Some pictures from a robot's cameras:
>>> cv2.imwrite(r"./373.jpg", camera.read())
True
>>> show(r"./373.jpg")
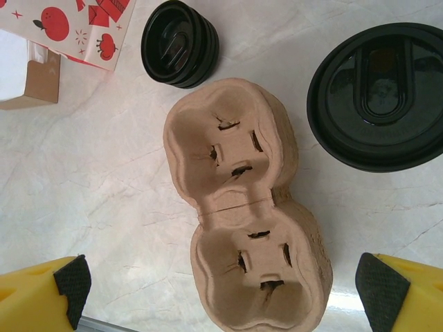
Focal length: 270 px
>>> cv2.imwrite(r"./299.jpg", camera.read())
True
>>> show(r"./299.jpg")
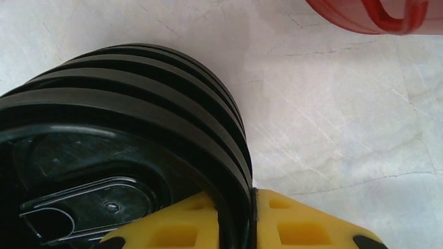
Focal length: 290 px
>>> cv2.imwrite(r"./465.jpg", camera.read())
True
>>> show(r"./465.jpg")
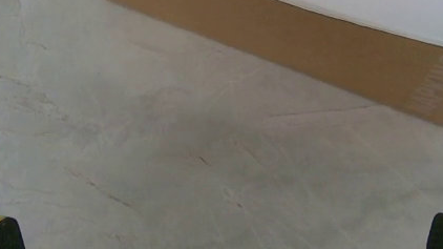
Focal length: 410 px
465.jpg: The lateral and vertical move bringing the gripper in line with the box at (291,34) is 0.031m right and 0.009m up.
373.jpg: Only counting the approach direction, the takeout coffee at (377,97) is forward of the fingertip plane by 0.091m.
